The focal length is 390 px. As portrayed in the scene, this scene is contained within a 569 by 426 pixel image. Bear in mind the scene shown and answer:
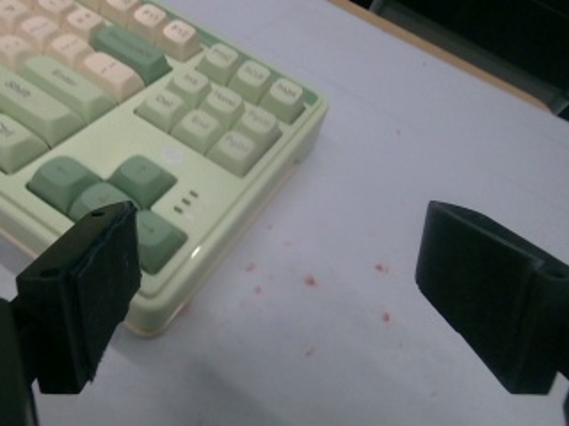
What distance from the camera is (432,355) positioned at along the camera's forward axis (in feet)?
0.573

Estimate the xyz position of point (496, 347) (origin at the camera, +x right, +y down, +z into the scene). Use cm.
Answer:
(4.1, 2.6, 7.8)

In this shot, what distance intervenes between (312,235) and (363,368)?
0.212 feet

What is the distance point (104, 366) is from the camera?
0.404ft

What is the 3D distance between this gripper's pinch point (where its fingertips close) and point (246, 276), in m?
0.058

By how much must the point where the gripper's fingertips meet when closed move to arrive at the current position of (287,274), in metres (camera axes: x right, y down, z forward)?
(0.003, 0.021, 0.060)

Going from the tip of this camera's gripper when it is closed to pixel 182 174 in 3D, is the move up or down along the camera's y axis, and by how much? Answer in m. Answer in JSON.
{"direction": "up", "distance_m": 0.022}

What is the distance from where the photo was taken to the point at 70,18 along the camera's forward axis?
0.586ft

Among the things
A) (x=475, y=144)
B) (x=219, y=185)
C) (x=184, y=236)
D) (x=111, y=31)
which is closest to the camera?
(x=184, y=236)

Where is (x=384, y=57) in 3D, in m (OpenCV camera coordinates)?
(0.089, -0.140, 0.355)

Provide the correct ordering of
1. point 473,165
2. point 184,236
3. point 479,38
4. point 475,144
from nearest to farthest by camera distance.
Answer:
point 184,236
point 473,165
point 475,144
point 479,38

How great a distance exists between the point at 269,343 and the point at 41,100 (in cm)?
13.2

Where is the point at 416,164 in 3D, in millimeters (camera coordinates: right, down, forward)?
(87, -33, 266)

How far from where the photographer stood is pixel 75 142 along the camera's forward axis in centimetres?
14.6

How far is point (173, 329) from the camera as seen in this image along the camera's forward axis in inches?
5.49

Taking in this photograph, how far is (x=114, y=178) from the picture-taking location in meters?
0.138

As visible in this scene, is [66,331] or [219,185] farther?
[219,185]

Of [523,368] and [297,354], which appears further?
[297,354]

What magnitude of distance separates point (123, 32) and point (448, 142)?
0.765 feet

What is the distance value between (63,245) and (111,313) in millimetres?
17

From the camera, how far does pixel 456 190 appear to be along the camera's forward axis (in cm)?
26.2

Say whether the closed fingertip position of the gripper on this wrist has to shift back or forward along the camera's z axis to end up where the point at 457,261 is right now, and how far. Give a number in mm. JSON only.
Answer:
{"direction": "back", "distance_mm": 23}

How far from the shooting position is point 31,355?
2.38 inches

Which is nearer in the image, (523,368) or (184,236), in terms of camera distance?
(523,368)

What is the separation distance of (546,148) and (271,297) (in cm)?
30.6

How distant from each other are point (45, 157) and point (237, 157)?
0.074 meters

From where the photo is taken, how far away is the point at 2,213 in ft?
0.405
